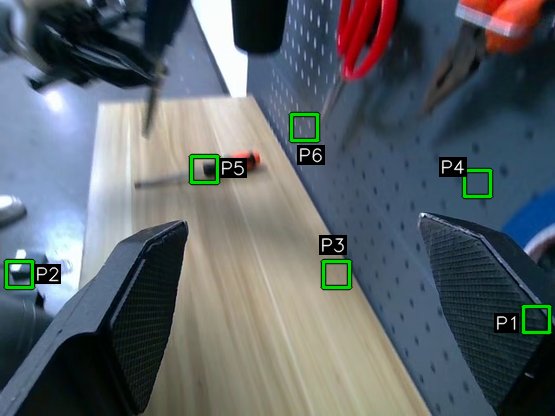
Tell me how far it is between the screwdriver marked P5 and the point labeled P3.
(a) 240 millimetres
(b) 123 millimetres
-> a
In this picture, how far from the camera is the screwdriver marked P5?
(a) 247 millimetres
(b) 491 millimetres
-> b
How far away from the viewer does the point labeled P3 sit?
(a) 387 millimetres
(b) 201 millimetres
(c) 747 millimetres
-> a
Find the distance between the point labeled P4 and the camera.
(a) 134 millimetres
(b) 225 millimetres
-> b
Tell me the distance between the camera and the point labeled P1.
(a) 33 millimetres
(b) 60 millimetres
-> b
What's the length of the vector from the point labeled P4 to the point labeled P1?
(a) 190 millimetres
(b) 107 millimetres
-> a
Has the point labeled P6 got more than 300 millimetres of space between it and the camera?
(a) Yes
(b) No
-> a
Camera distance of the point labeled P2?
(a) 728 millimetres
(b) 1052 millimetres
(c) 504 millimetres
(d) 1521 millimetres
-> b
